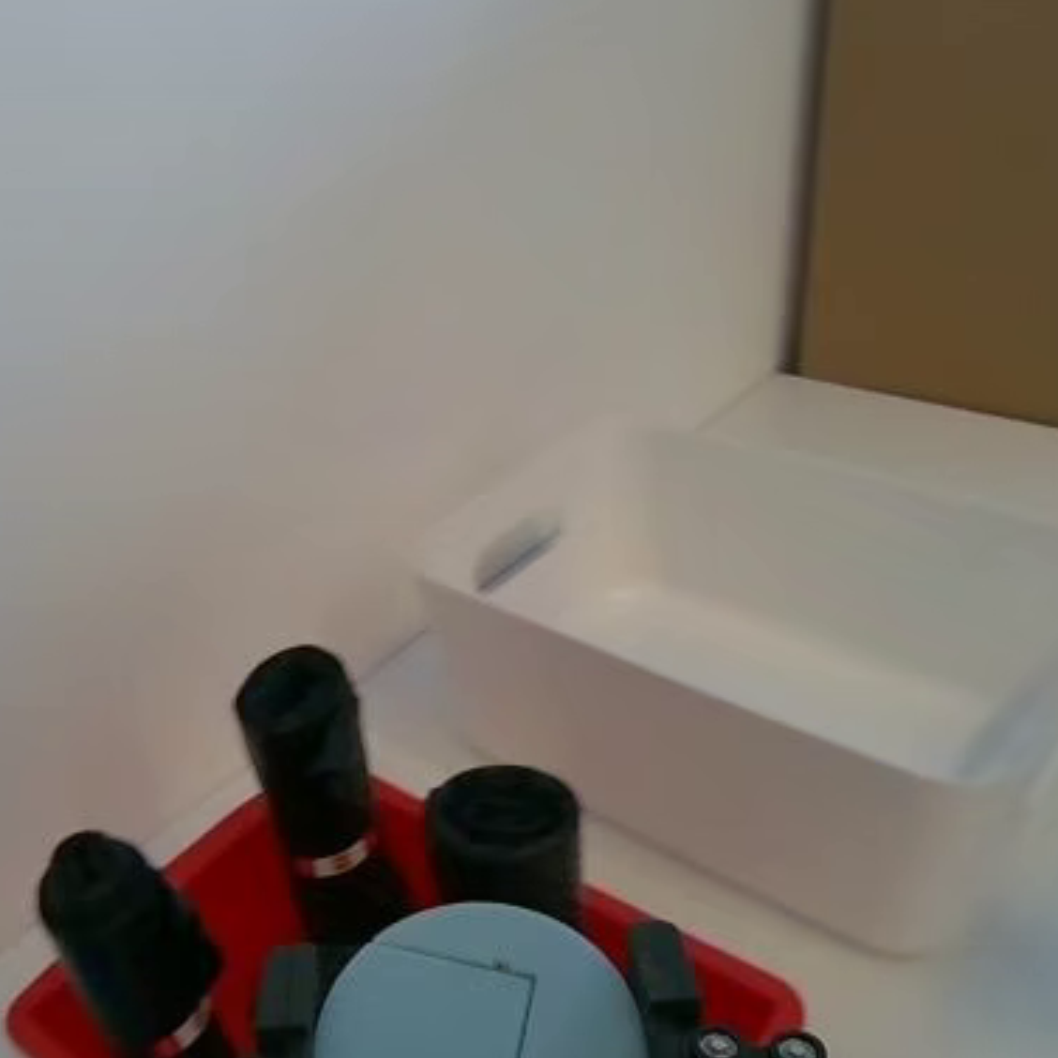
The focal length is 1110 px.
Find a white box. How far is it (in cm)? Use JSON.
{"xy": [808, 673], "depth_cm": 61.6}
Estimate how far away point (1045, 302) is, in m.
0.787
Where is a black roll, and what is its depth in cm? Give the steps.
Location: (502, 825)
Edge pixels: (434, 846), (578, 846)
Apparent span = 578 − 434 = 144 px
Real span ≈ 4.2 cm
Distance from the camera = focal length × real span / apparent span = 1110 × 4.2 / 144 = 32.4 cm
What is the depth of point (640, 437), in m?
0.643
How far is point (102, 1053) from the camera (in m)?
0.408
